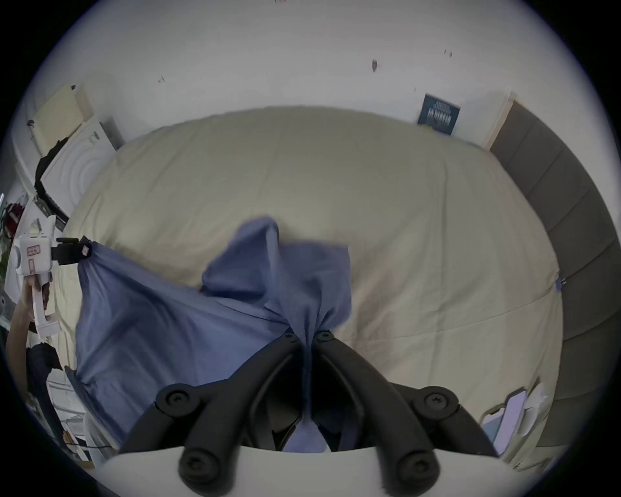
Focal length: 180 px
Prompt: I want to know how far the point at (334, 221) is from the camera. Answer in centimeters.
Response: 27.6 cm.

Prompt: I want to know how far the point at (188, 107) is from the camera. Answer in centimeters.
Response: 58.8 cm.

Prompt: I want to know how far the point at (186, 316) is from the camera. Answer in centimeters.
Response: 19.5 cm.

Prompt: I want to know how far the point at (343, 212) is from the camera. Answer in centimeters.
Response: 28.4 cm.

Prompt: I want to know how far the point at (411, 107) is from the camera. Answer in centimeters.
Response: 52.7 cm.

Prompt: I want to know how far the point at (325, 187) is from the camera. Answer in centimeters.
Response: 31.1 cm.

